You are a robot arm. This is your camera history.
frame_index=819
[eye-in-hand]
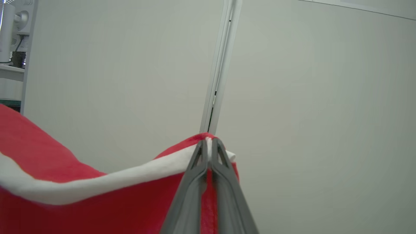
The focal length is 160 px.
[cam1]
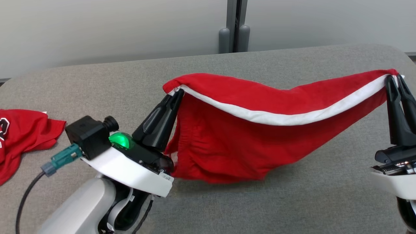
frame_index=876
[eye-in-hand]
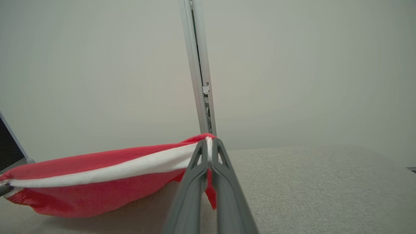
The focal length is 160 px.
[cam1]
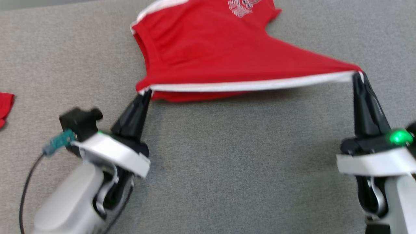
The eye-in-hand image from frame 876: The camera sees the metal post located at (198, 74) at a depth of 23.7 inches.
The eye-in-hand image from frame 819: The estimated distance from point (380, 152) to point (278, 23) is 26.9 inches.
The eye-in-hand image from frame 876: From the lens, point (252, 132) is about 26.4 inches away.
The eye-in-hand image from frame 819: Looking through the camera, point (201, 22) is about 27.5 inches away.
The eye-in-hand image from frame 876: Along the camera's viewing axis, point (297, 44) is 20.7 inches out.
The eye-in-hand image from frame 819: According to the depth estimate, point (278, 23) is 26.1 inches from the camera.
